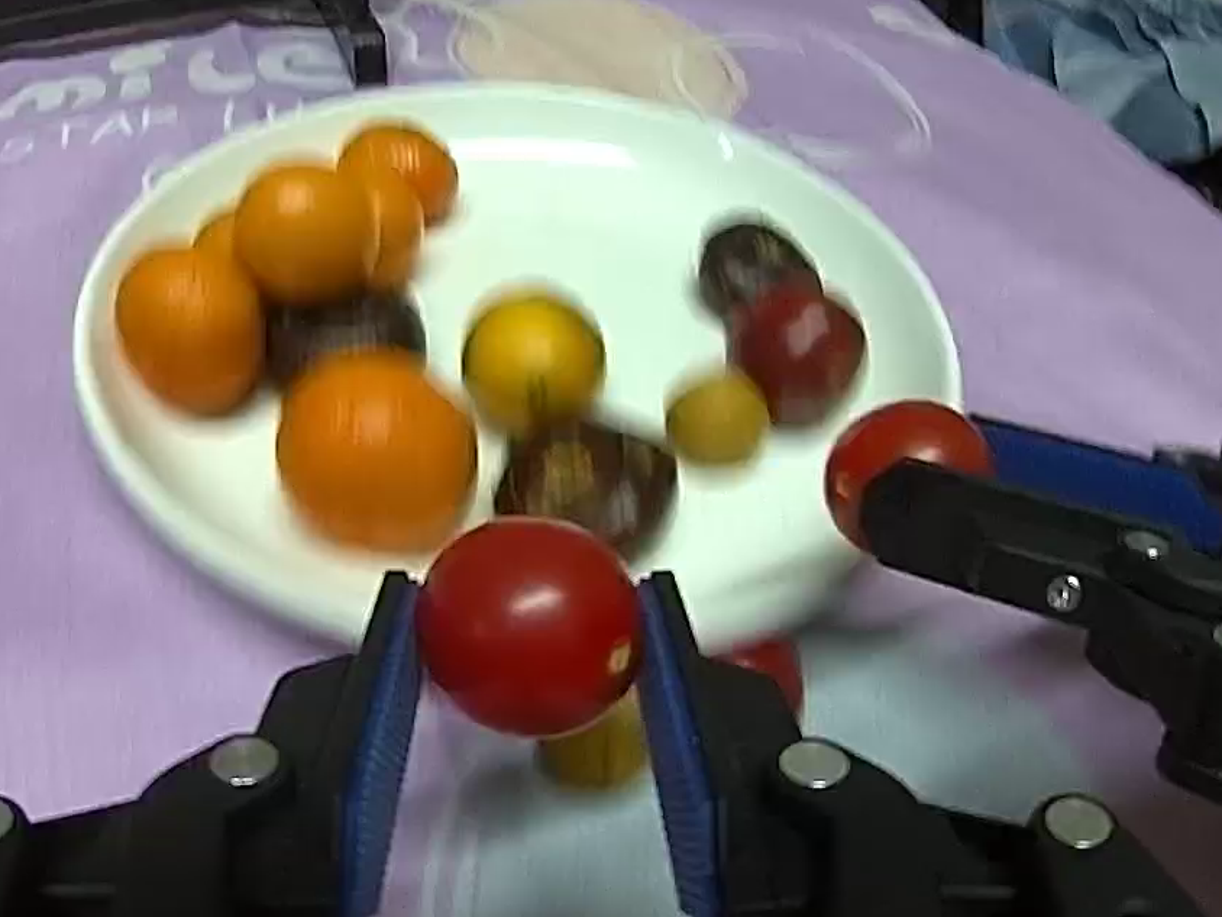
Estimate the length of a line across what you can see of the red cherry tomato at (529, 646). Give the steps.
True size ≈ 2.8 cm
Opposite edges: (529, 517), (529, 736)
Size in the image = 736 - 517 = 219 px
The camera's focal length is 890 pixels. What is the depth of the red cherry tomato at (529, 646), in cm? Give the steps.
Depth = focal length * true size / size in the image = 890 * 2.8 / 219 = 11.4 cm
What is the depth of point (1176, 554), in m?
0.089
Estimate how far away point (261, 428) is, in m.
0.235
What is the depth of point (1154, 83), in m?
0.843
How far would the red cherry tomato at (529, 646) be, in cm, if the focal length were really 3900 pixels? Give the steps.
Depth = focal length * true size / size in the image = 3900 * 2.8 / 219 = 49.9 cm
